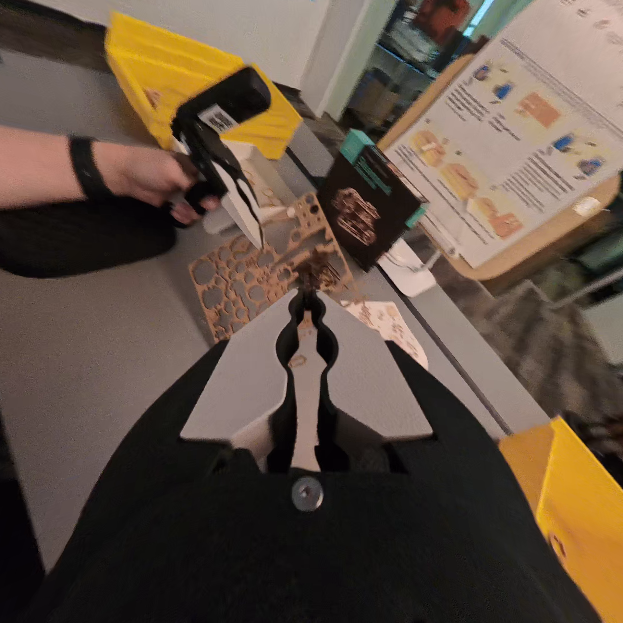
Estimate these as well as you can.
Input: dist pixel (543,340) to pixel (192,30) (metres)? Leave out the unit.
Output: 4.19
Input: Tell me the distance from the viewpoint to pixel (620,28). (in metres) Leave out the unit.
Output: 0.37
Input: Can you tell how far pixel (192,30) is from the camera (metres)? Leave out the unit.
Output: 2.15
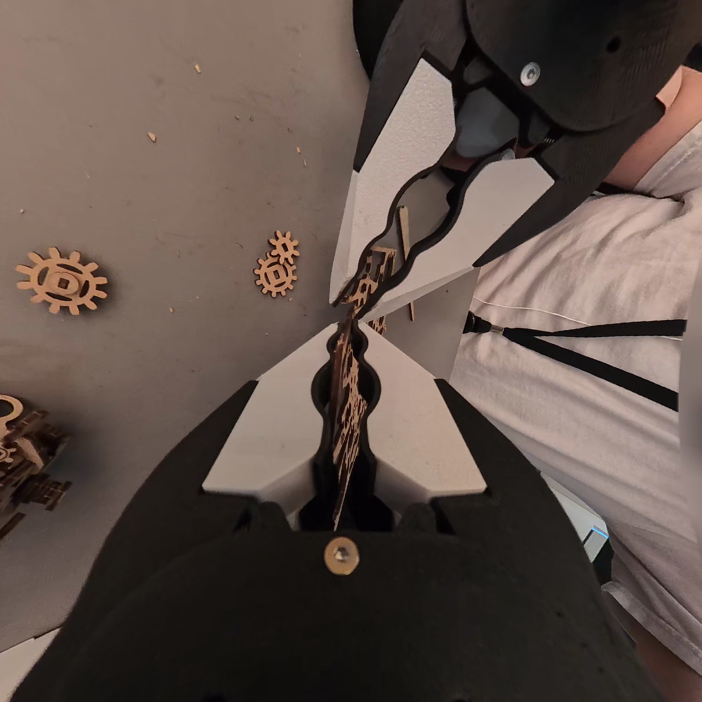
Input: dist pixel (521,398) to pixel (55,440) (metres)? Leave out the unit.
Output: 0.40
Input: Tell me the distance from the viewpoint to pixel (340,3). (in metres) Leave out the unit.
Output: 0.17
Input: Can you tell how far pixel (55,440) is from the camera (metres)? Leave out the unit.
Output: 0.14
